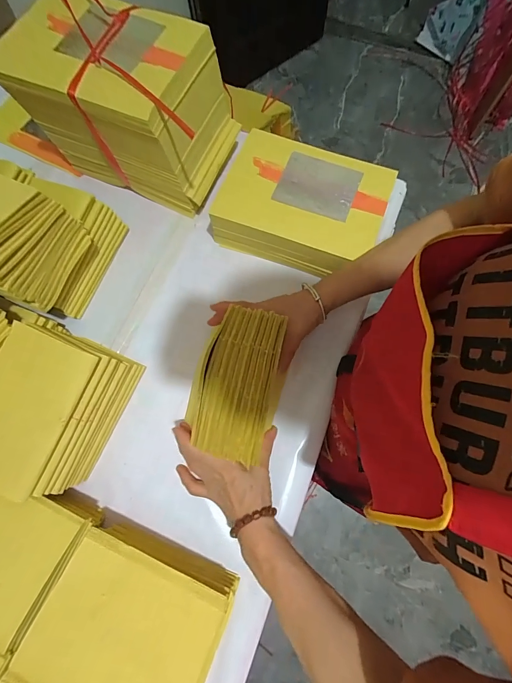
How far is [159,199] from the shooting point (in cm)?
54.0

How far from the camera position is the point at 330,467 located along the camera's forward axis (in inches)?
19.14

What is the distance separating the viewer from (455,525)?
0.575 feet

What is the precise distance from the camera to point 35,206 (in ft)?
1.175

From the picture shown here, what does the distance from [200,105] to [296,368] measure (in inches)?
15.06

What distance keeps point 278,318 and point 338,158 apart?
0.274 m

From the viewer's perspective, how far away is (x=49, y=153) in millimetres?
590

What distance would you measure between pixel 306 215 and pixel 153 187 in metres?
0.245

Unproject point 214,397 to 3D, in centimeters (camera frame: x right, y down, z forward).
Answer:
(-4.3, 5.7, 35.8)

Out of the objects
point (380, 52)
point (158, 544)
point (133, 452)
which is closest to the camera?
point (158, 544)

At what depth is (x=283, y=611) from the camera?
0.323m

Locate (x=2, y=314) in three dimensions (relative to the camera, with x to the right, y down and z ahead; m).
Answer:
(-0.278, -0.032, 0.382)

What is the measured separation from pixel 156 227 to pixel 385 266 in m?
0.377

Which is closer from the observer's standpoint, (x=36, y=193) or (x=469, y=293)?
(x=469, y=293)

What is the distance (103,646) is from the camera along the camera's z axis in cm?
34.4

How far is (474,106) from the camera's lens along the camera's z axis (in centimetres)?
164.6

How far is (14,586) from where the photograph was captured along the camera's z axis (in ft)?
1.195

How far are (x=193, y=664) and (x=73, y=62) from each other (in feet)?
2.152

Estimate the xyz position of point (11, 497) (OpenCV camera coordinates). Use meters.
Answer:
(-0.249, 0.157, 0.364)

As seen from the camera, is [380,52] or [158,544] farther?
[380,52]

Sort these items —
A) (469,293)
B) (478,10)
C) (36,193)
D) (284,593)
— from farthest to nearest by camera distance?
(478,10)
(36,193)
(284,593)
(469,293)

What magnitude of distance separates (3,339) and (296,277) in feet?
1.249

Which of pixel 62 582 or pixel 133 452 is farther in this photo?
pixel 133 452
